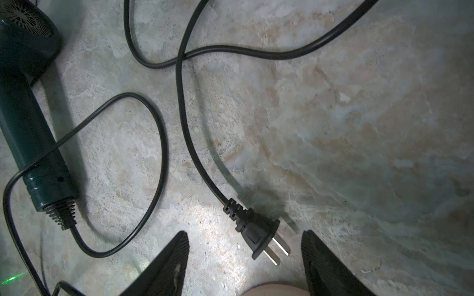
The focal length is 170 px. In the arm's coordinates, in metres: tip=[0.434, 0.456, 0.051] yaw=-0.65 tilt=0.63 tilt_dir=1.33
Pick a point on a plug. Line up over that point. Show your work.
Plug: at (257, 228)
Spot straight below the gripper: (250, 228)
Error right in the image ~ 0.006 m
Error up in the image ~ 0.001 m
Image right, in the arm's axes = (cos(yaw), sin(yaw)) = (cos(-0.65), sin(-0.65)) = (0.796, -0.605)
Image up, in the arm's axes = (-sin(yaw), cos(yaw)) = (0.605, 0.796)
Move = error right * image right + error up * image up = 0.006 * (0.796, -0.605) + 0.001 * (0.605, 0.796) = (0.005, -0.003) m
New position = tip + move = (0.434, 0.456) + (0.005, -0.003) = (0.439, 0.453) m
Length of the move = sqrt(0.005**2 + (-0.003)**2) = 0.006 m
Lined up before the move (within 0.02 m)? 0.006 < 0.02, so yes
